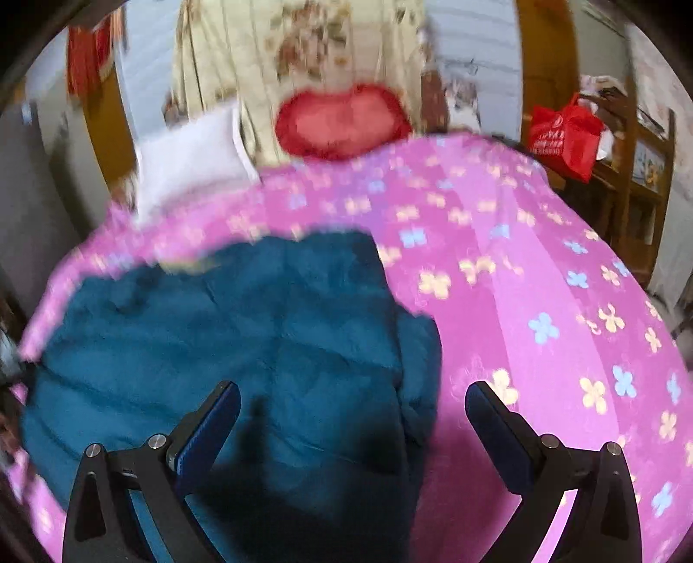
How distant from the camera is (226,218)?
47.5 cm

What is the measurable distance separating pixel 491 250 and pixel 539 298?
93 millimetres

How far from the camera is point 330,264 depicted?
207 millimetres

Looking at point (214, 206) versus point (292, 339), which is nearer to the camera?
point (292, 339)

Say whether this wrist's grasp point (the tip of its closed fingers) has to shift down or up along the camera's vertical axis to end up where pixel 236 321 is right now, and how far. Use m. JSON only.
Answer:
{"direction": "up", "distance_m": 0.026}

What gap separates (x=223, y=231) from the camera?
432mm

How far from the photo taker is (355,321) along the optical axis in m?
0.163

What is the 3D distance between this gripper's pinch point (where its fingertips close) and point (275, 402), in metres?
0.042

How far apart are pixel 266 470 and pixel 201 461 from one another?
0.148ft

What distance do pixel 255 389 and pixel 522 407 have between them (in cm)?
19.0

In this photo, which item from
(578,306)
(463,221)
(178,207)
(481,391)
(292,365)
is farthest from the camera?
(178,207)

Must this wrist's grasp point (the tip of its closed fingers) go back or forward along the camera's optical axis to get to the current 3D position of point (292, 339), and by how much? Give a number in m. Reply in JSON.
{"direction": "forward", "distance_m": 0.033}

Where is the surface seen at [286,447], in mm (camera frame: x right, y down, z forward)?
(-30, 68, 114)

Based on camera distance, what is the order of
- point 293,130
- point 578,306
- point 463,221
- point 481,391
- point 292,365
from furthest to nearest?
point 293,130 → point 463,221 → point 578,306 → point 292,365 → point 481,391

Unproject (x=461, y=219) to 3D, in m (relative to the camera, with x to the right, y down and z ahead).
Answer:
(0.169, -0.131, 0.361)

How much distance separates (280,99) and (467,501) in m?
1.071

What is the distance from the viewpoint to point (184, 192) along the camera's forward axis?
2.001 feet

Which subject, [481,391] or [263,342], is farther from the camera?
[263,342]

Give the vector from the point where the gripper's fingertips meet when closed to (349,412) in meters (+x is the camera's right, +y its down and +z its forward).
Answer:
(-0.001, 0.015, -0.006)

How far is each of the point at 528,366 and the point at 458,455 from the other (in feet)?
0.329

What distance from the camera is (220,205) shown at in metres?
0.544

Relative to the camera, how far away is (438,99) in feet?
2.071

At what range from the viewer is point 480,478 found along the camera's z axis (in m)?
0.136

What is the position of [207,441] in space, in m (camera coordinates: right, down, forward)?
(-0.049, 0.047, 0.075)

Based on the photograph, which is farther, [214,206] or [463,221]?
[214,206]

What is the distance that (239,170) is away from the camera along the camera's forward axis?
0.647 metres

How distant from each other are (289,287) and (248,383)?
0.272 feet
